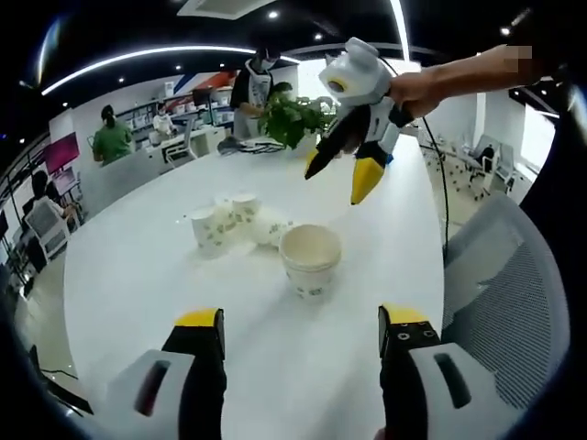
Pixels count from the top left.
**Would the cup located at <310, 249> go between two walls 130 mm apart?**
yes

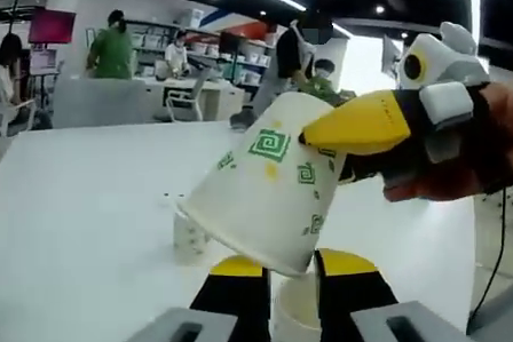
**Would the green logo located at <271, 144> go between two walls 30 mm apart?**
yes

